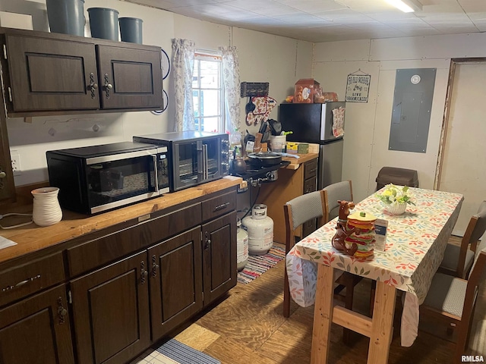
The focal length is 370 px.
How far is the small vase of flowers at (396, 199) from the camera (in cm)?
238.1
